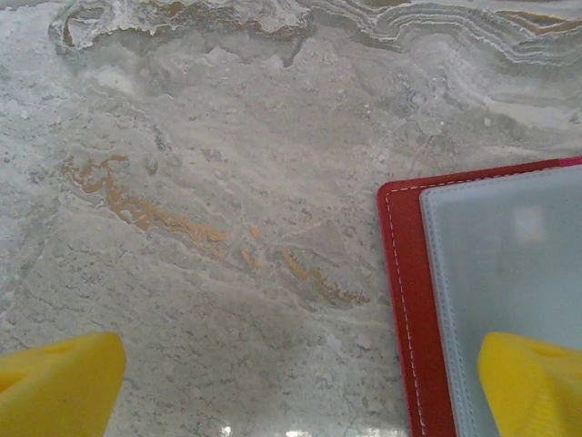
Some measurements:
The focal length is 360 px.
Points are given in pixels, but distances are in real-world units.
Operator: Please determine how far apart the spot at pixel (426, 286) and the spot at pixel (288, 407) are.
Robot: The distance is about 6.2 cm.
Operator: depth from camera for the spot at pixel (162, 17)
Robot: 13.9 cm or so.
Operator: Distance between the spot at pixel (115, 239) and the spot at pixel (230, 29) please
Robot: They're about 9.1 cm apart.
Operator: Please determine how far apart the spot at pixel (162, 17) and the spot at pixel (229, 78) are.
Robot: I get 3.9 cm.
